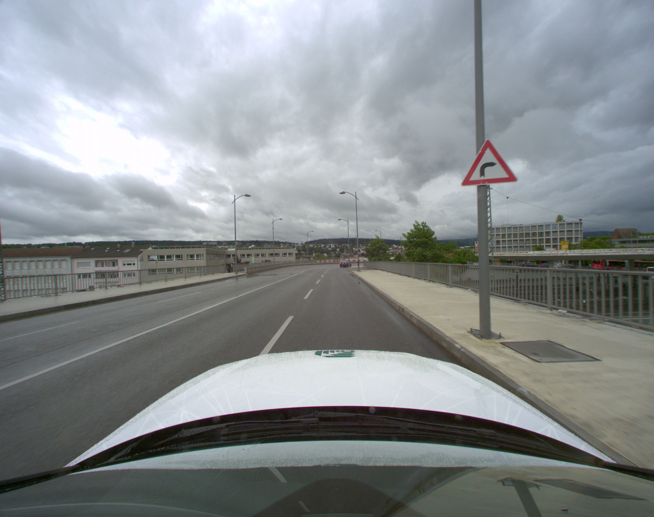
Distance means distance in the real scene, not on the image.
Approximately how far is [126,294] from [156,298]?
6.94 feet

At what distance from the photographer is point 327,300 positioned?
893cm

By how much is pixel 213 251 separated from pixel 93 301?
6542 centimetres

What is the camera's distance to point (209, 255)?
66.9 m

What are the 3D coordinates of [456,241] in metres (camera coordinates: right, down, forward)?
(14.13, -1.73, 27.74)

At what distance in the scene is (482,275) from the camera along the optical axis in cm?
823

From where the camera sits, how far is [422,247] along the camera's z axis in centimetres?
2949

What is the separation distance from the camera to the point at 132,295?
12.2 metres

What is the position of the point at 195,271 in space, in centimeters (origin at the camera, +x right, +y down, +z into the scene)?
(-1291, 132, 2319)

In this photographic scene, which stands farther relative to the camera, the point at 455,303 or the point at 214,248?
the point at 214,248

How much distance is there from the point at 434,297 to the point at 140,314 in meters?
9.07

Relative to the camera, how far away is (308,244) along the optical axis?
6325 cm

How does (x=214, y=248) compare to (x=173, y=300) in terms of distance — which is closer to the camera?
(x=173, y=300)

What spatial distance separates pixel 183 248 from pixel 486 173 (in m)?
69.9

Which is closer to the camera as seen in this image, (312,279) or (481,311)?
(481,311)

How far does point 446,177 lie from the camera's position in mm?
4328

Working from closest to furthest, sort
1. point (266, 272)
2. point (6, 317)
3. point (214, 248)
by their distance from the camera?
point (6, 317) < point (266, 272) < point (214, 248)

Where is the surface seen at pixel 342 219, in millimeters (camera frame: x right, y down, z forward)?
(1958, -6619, 43364)

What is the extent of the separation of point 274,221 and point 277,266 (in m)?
7.86

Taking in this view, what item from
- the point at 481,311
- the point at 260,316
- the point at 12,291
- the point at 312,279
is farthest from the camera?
the point at 312,279

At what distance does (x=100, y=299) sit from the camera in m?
10.5

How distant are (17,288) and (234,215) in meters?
17.7

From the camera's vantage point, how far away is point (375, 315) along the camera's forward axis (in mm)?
6515
